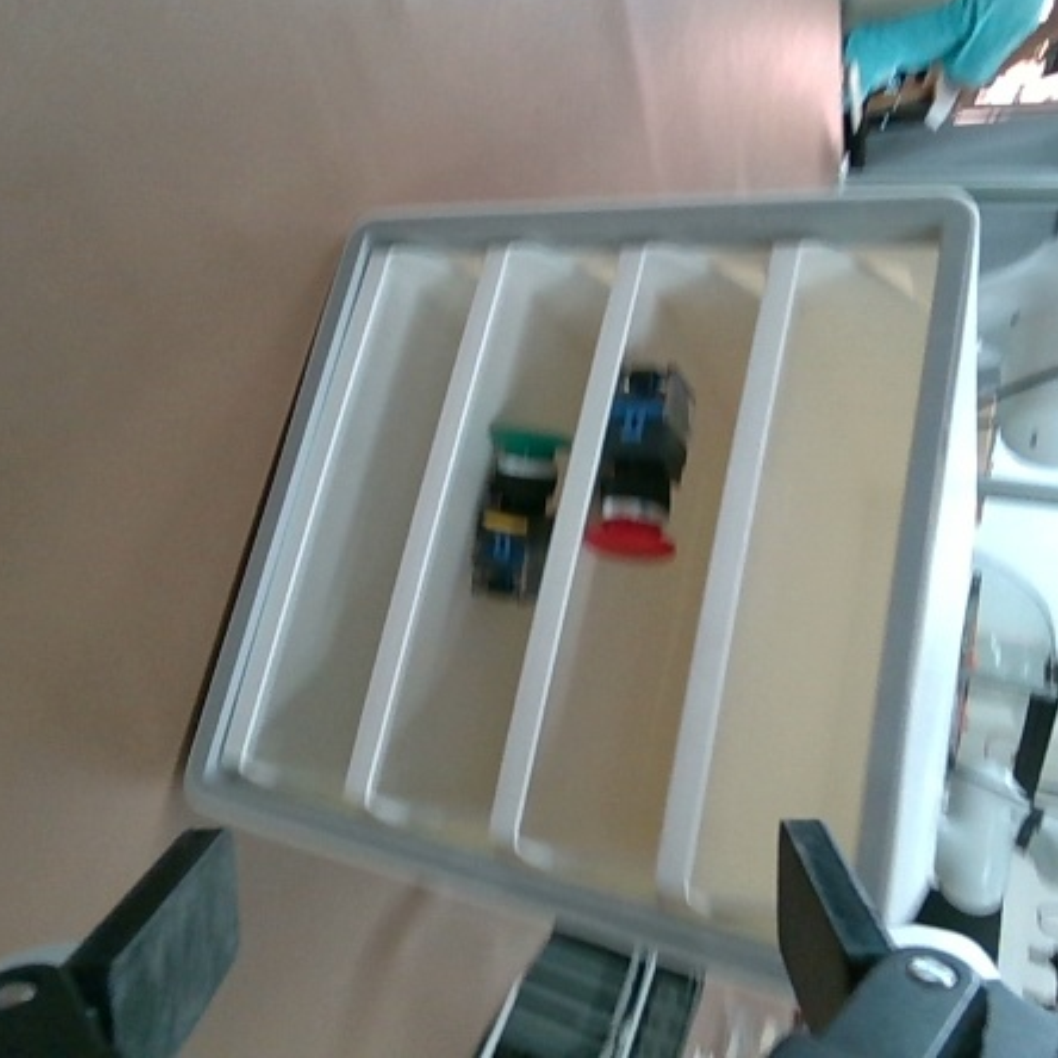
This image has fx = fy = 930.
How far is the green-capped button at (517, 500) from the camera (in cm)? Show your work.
Real span: about 7.8 cm
Edge pixels: (499, 597), (532, 428)
Span in the image = sqrt((532 - 499)^2 + (597 - 428)^2) = 172 px
Depth = focal length * real span / span in the image = 930 * 7.8 / 172 = 42.2 cm
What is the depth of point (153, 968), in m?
0.121
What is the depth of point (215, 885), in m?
0.143
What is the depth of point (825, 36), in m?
1.303
